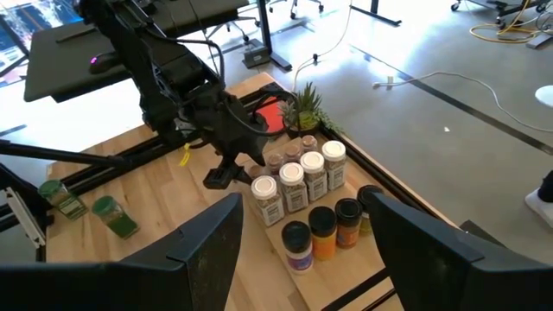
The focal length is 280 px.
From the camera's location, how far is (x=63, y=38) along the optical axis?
3.709ft

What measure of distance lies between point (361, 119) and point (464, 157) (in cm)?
68.9

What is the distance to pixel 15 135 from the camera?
7.846 feet

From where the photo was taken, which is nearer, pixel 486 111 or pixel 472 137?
pixel 472 137

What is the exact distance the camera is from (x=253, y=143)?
18.88 inches

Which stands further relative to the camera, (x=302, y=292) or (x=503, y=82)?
(x=503, y=82)

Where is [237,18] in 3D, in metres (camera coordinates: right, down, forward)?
(-0.168, -0.522, 1.046)

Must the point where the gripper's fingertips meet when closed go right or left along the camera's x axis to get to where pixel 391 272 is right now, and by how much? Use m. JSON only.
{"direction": "right", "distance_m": 0.025}

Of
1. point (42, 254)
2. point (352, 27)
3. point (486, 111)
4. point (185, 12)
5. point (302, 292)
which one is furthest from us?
point (352, 27)

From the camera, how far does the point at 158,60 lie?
42.9 cm

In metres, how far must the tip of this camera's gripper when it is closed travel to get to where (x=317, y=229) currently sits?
0.335

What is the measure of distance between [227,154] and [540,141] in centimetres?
205.5

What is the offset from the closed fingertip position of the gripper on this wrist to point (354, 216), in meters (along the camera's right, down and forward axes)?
(0.104, 0.074, 0.329)

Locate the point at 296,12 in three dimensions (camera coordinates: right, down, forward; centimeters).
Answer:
(18.9, -183.9, 353.4)

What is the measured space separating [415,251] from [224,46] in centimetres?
339.0

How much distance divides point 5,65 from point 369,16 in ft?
12.558

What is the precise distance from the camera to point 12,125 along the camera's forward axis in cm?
250.3

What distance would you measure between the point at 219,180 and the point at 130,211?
0.350 metres

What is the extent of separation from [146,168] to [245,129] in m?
0.475

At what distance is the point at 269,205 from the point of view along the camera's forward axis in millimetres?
489

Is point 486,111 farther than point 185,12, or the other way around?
point 486,111

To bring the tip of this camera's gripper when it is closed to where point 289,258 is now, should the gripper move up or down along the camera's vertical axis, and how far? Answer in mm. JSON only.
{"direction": "down", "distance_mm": 148}

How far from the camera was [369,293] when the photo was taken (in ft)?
1.503

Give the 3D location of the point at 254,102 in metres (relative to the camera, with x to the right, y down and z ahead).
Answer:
(-0.090, -0.181, 0.920)

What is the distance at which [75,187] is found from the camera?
74.4 centimetres

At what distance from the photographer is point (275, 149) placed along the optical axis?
2.509ft

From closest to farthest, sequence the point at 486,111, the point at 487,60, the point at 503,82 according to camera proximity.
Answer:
the point at 486,111 < the point at 503,82 < the point at 487,60
